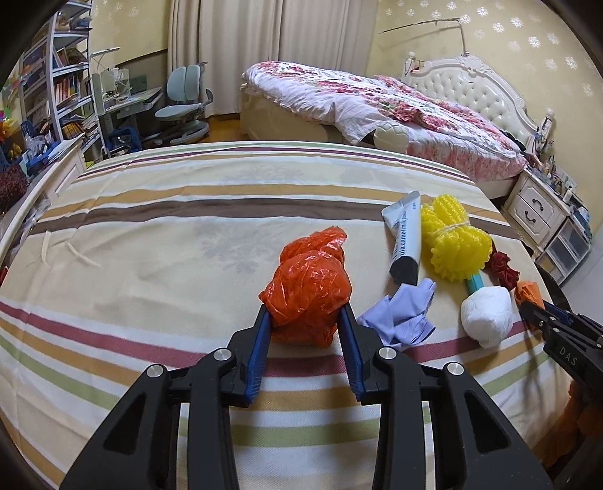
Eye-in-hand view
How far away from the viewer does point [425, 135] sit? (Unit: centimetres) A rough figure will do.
Approximately 58 centimetres.

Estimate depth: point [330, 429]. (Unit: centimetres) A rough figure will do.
Somewhere near 9 centimetres.

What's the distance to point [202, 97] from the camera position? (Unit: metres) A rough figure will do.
Somewhere near 1.75 metres.

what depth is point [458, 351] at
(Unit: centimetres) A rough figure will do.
13 centimetres.

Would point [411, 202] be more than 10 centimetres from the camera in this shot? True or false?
True.

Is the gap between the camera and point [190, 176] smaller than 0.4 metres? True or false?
True.

